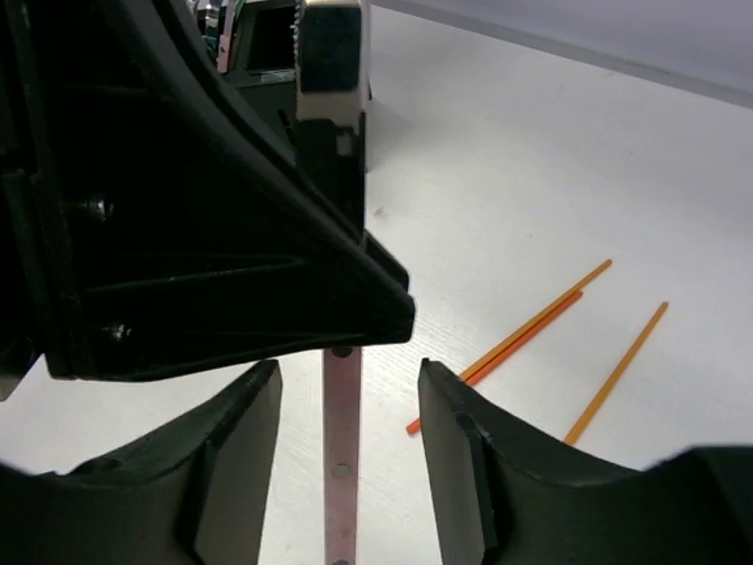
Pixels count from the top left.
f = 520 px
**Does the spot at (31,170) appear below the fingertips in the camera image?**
no

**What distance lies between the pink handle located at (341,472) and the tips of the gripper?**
1.3 inches

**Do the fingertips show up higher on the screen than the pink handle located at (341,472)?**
yes

